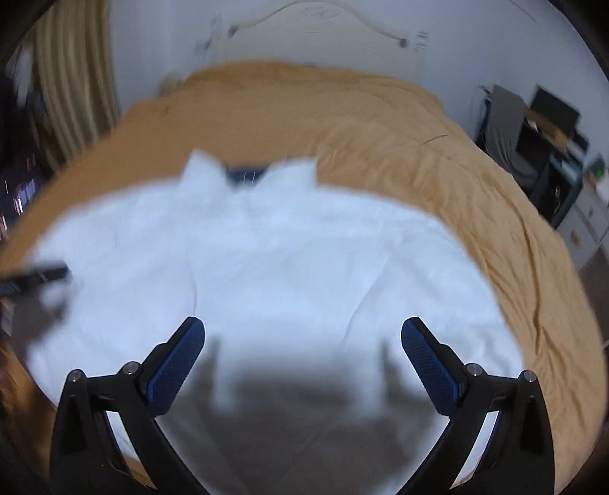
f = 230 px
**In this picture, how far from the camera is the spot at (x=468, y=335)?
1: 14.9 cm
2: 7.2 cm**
1

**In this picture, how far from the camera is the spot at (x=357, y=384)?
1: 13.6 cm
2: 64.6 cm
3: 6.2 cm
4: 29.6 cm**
1

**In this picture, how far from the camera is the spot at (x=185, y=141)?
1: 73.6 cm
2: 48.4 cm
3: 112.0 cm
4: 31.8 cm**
2

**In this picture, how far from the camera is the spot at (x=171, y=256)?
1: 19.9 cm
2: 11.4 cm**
1

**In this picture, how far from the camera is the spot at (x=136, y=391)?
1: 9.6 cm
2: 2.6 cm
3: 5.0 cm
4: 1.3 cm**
3

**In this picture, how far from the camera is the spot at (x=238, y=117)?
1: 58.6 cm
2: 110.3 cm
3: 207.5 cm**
1

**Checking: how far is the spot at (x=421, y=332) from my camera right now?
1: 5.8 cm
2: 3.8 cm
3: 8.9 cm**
3

